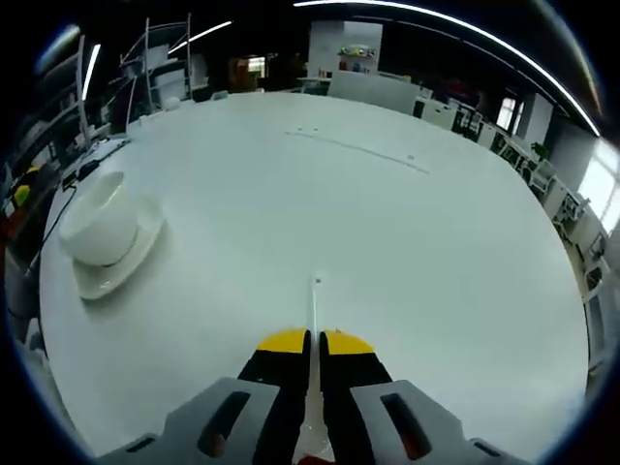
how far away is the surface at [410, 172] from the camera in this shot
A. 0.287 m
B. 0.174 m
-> A
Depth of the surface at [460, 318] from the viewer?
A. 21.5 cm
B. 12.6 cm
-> B
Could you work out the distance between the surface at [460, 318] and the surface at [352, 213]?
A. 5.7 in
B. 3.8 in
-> A
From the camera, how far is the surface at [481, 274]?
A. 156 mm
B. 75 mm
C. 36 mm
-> A
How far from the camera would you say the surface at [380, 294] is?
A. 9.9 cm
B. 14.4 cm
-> B
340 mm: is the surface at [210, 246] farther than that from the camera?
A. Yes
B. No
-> B
